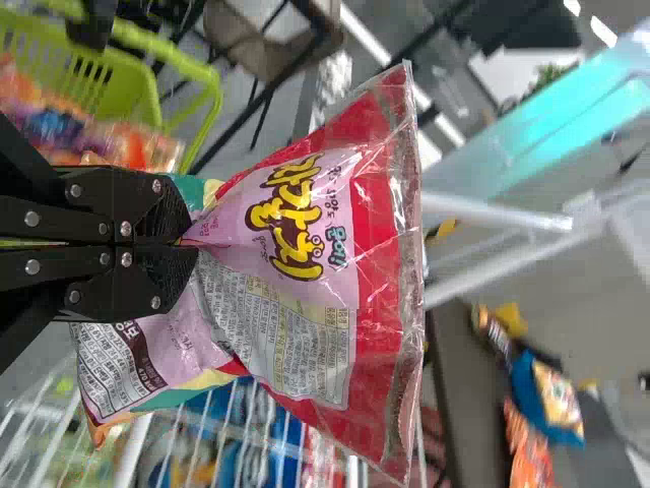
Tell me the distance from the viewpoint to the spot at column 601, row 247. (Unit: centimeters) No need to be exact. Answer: 138 cm
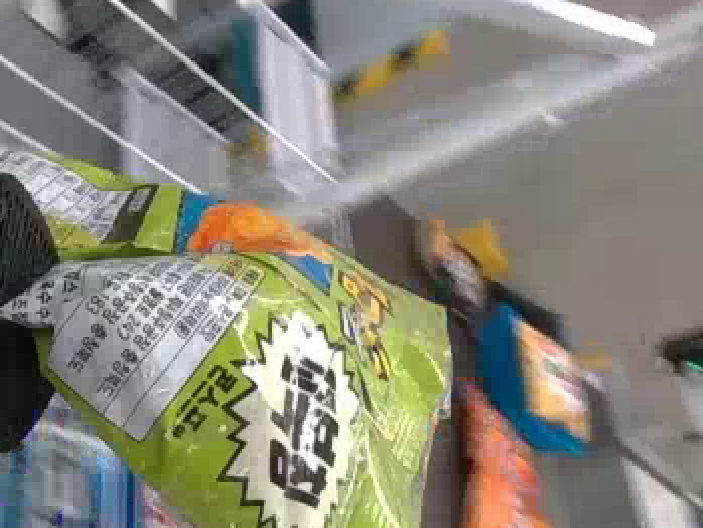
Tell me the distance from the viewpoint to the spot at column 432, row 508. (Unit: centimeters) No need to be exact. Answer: 112 cm
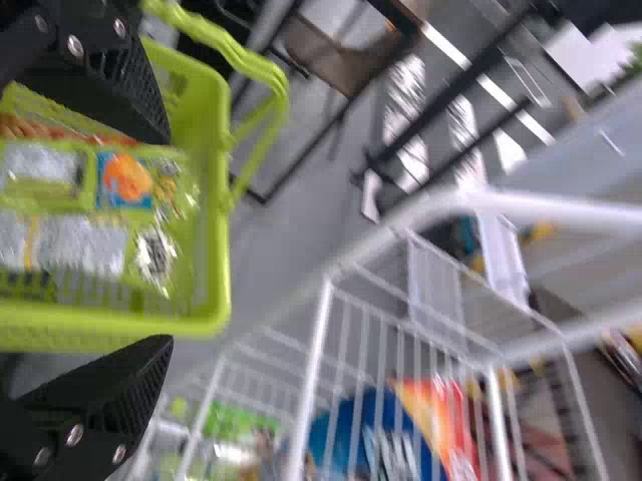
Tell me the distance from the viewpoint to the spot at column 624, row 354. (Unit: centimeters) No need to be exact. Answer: 111 cm
